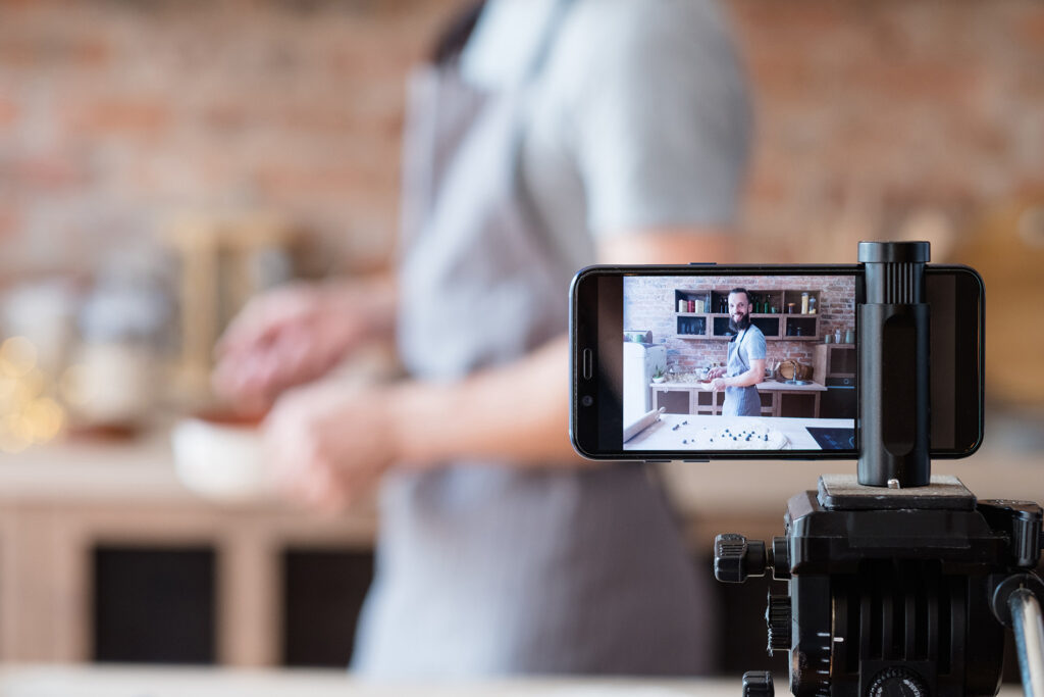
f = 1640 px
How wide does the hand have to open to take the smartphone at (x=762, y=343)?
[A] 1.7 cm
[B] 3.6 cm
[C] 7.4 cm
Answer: C
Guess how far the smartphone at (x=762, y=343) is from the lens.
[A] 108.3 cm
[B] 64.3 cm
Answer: B
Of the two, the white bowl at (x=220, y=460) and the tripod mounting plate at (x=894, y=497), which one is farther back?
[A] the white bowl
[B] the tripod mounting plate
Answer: A
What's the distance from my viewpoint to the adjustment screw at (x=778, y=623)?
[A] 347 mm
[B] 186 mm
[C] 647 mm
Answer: C
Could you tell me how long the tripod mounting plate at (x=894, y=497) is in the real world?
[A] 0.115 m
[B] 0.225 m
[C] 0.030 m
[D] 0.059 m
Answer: D
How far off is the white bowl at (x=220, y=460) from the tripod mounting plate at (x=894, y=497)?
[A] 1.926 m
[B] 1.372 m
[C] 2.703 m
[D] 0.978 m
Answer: D
